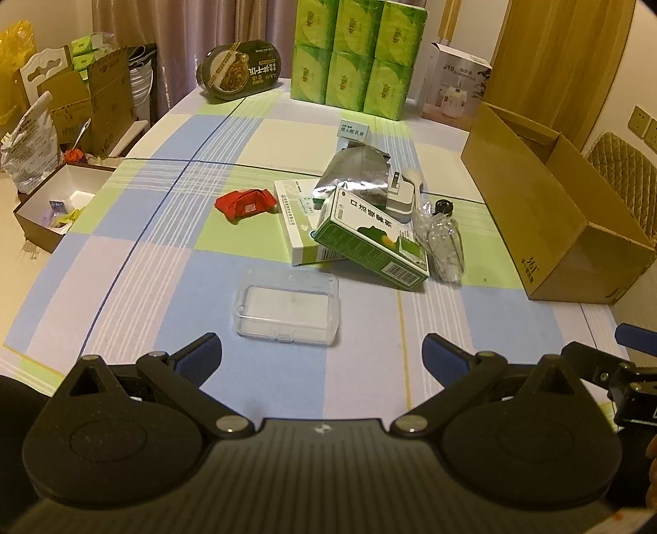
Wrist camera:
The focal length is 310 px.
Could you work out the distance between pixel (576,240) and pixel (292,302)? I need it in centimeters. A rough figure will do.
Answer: About 30 centimeters, straight-line.
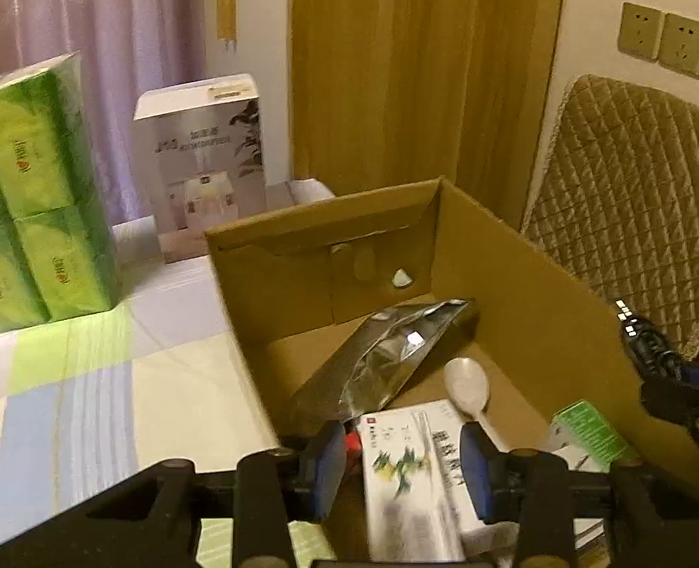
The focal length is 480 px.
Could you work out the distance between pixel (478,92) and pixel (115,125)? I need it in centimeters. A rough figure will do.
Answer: About 104 centimeters, straight-line.
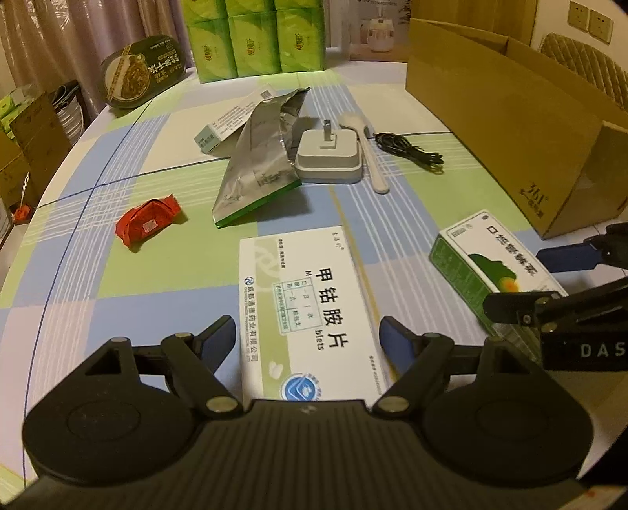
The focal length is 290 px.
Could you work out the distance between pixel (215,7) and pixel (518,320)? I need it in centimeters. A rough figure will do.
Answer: About 59 centimeters, straight-line.
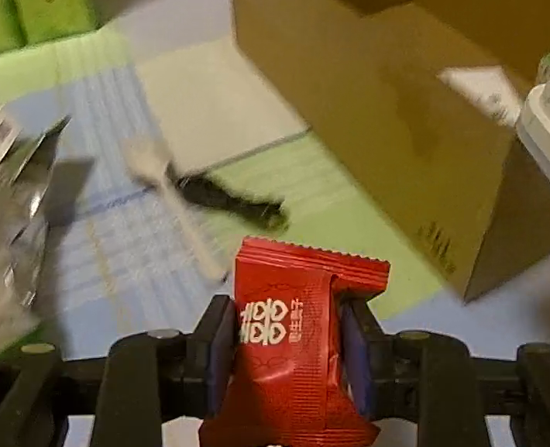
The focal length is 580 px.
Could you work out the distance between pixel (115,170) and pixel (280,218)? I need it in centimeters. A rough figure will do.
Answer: About 13 centimeters, straight-line.
